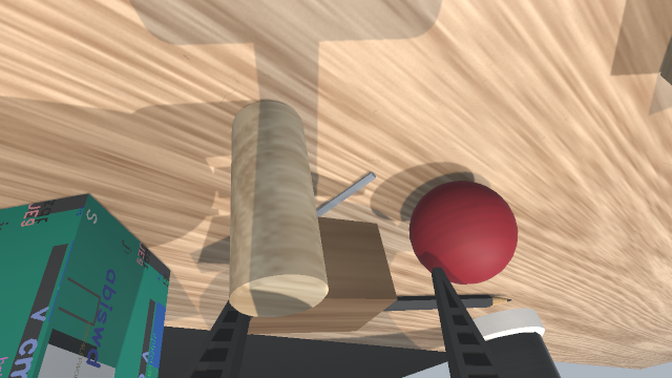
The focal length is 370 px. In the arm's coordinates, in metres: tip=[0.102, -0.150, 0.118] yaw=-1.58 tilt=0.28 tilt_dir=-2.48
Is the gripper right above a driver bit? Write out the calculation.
Driver bit: at (345, 193)
Going straight down, the gripper lands at: (330, 196)
Gap right in the image ≈ 0.006 m
Gap up in the image ≈ 0.004 m
Image right, in the arm's axes = (cos(yaw), sin(yaw)) = (cos(-1.58), sin(-1.58)) = (-0.009, -1.000)
Image up, in the arm's axes = (-sin(yaw), cos(yaw)) = (1.000, -0.009)
Move = gap right × image right + gap up × image up = 0.006 × (-0.009, -1.000) + 0.004 × (1.000, -0.009) = (0.004, -0.006) m
Target = tip + move = (0.102, -0.150) + (0.004, -0.006) = (0.106, -0.156) m
Distance to move = √(0.004² + (-0.006)²) = 0.007 m
Lined up (within 0.02 m)? 0.007 < 0.02, so yes
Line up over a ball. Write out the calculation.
Ball: at (463, 231)
Going straight down, the gripper lands at: (330, 196)
Gap right in the image ≈ 0.045 m
Gap up in the image ≈ 0.009 m (measured in the arm's xy plane; from this camera angle, the point appears below the landing spot)
Image right, in the arm's axes = (cos(yaw), sin(yaw)) = (cos(-1.58), sin(-1.58)) = (-0.009, -1.000)
Image up, in the arm's axes = (-sin(yaw), cos(yaw)) = (1.000, -0.009)
Move = gap right × image right + gap up × image up = 0.045 × (-0.009, -1.000) + 0.009 × (1.000, -0.009) = (0.009, -0.045) m
Target = tip + move = (0.102, -0.150) + (0.009, -0.045) = (0.111, -0.195) m
Distance to move = √(0.009² + (-0.045)²) = 0.046 m
Lined up before the move (within 0.02 m)? 0.046 ≥ 0.02, so no
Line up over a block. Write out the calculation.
Block: at (348, 282)
Going straight down, the gripper lands at: (330, 196)
Gap right in the image ≈ 0.002 m
Gap up in the image ≈ -0.018 m
Image right, in the arm's axes = (cos(yaw), sin(yaw)) = (cos(-1.58), sin(-1.58)) = (-0.009, -1.000)
Image up, in the arm's axes = (-sin(yaw), cos(yaw)) = (1.000, -0.009)
Move = gap right × image right + gap up × image up = 0.002 × (-0.009, -1.000) + (-0.018) × (1.000, -0.009) = (-0.018, -0.002) m
Target = tip + move = (0.102, -0.150) + (-0.018, -0.002) = (0.084, -0.152) m
Distance to move = √((-0.018)² + (-0.002)²) = 0.018 m
Lined up before the move (within 0.02 m)? 0.018 < 0.02, so yes
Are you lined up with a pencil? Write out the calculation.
Pencil: at (431, 302)
Going straight down, the gripper lands at: (330, 196)
Gap right in the image ≈ 0.068 m
Gap up in the image ≈ -0.138 m
Image right, in the arm's axes = (cos(yaw), sin(yaw)) = (cos(-1.58), sin(-1.58)) = (-0.009, -1.000)
Image up, in the arm's axes = (-sin(yaw), cos(yaw)) = (1.000, -0.009)
Move = gap right × image right + gap up × image up = 0.068 × (-0.009, -1.000) + (-0.138) × (1.000, -0.009) = (-0.139, -0.067) m
Target = tip + move = (0.102, -0.150) + (-0.139, -0.067) = (-0.037, -0.217) m
Distance to move = √((-0.139)² + (-0.067)²) = 0.154 m
Lined up (within 0.02 m)? 0.154 ≥ 0.02, so no
